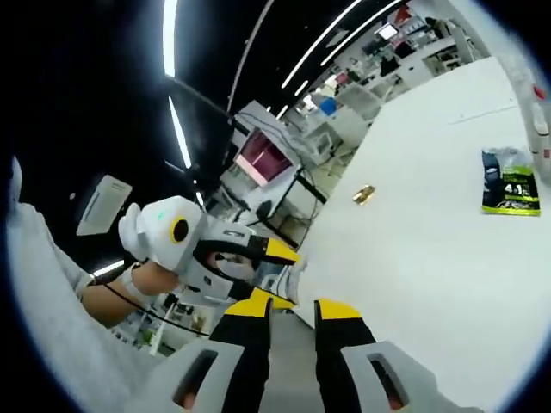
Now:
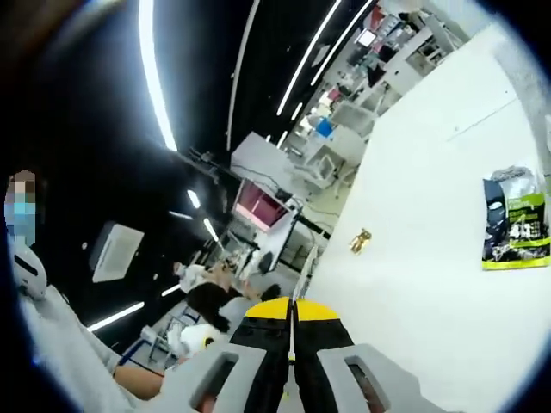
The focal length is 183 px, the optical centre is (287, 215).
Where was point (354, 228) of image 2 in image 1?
[358, 183]
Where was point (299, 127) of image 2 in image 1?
[300, 104]
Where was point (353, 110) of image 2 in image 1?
[361, 94]
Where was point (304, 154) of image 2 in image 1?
[302, 129]
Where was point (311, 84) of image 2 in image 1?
[320, 64]
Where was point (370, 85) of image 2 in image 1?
[382, 75]
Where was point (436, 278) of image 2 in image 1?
[442, 217]
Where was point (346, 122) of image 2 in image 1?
[352, 104]
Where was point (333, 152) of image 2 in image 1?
[333, 131]
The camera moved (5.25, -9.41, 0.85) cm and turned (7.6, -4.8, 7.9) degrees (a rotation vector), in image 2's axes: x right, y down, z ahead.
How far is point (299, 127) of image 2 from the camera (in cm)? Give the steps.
Same point in image 1: (300, 104)
Lens distortion: too large to triangulate
Estimated depth ≈ 528.3 cm
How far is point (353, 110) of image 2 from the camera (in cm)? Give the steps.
Same point in image 1: (361, 94)
Lens distortion: too large to triangulate
Estimated depth ≈ 149.3 cm
